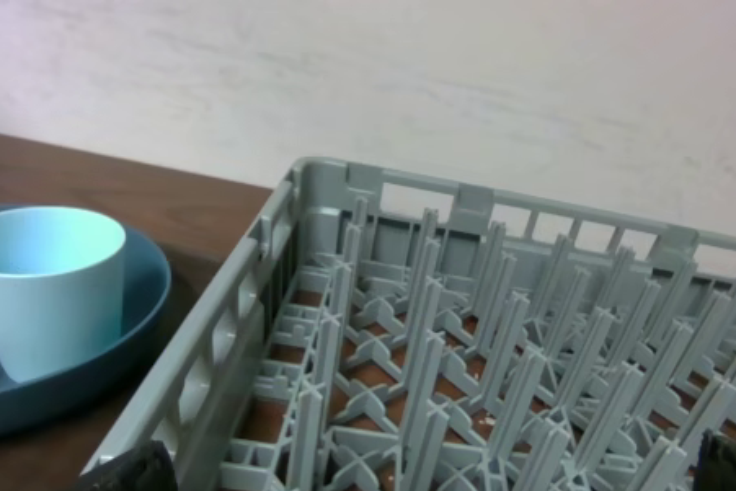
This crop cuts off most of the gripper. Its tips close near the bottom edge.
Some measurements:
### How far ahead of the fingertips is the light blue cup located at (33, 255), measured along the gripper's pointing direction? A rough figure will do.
20 cm

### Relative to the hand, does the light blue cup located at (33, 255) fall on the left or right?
left

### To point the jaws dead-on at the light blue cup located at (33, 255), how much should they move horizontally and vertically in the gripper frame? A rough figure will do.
22 cm to the left; 3 cm down

